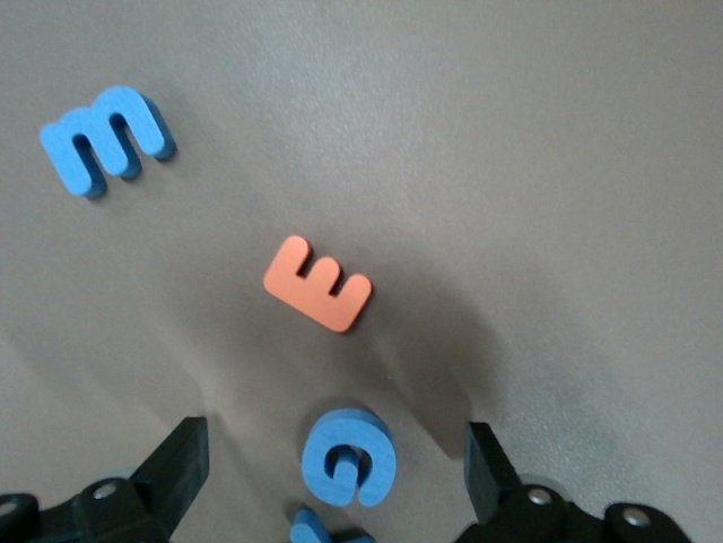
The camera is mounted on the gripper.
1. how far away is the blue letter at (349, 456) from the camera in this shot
0.148 metres
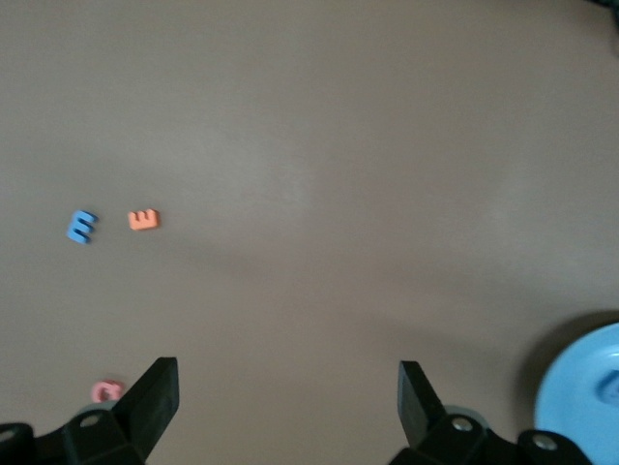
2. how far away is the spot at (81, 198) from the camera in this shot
0.451 metres
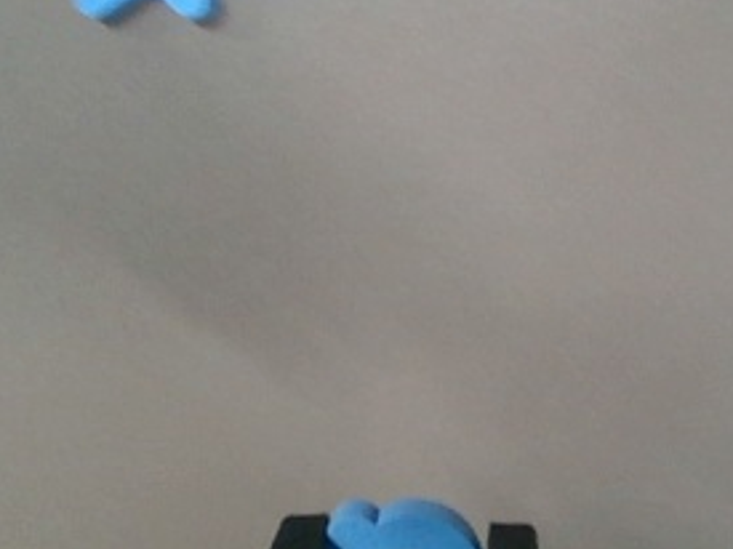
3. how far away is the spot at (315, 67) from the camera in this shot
0.239 metres
